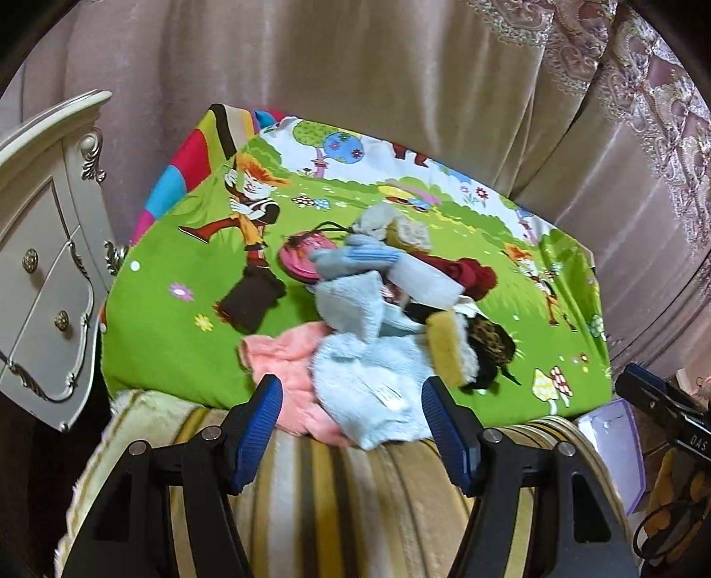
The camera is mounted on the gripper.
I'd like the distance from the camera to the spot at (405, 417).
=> 7.3 in
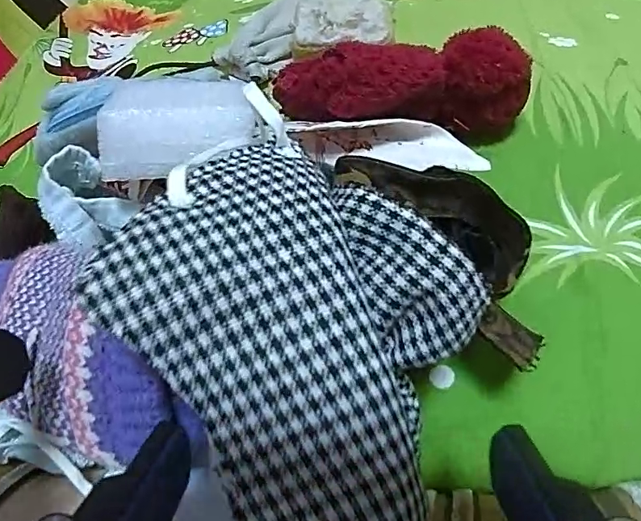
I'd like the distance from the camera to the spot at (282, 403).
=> 3.9 in
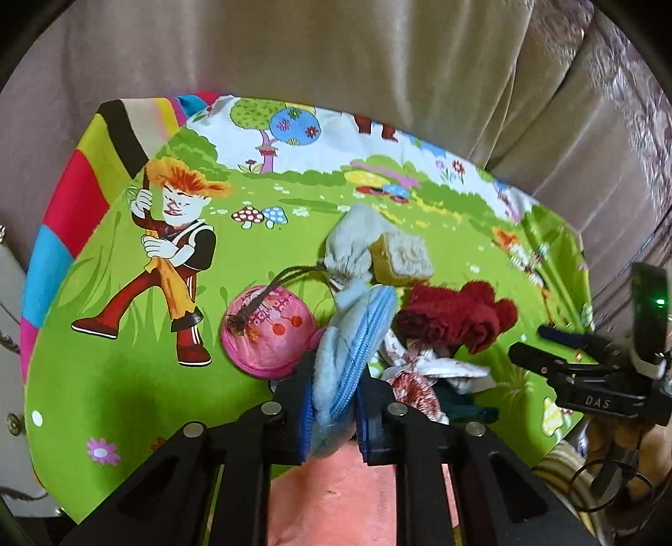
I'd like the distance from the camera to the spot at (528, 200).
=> 20.0 in
